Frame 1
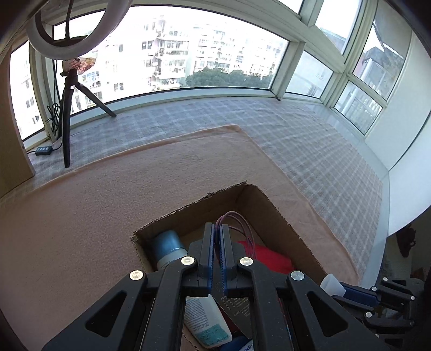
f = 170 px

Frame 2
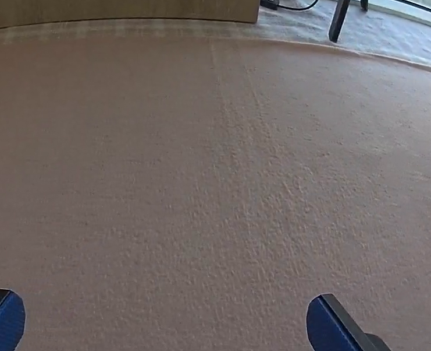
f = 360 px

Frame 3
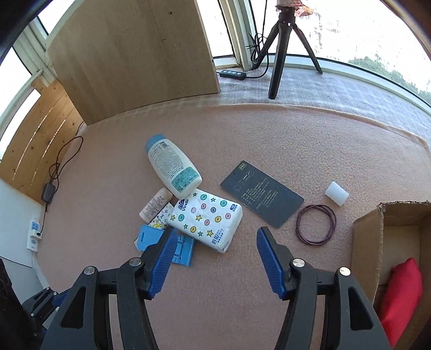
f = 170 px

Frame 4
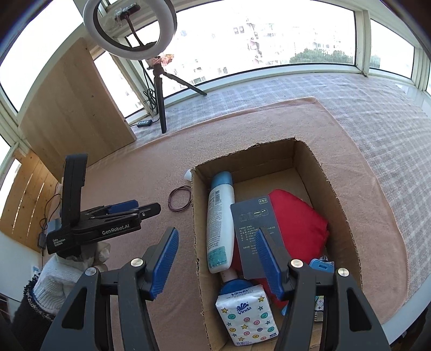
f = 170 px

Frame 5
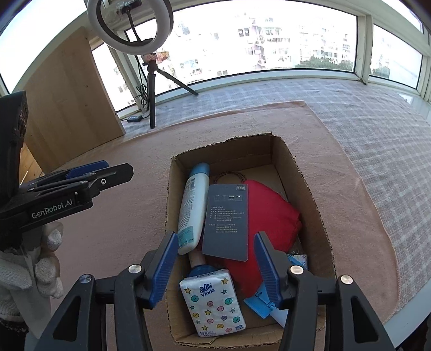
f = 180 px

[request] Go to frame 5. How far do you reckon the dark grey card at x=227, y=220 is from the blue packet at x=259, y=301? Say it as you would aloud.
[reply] Ten centimetres.
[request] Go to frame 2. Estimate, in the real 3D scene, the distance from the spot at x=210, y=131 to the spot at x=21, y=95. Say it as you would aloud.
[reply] Nineteen centimetres.
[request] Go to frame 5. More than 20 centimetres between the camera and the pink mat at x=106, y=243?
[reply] Yes.
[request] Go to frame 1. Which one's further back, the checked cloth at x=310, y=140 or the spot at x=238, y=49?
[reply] The checked cloth at x=310, y=140.
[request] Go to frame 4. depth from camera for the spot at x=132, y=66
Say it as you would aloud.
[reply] Thirty-six centimetres.
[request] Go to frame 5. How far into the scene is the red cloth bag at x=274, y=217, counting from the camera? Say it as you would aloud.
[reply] Twenty centimetres.
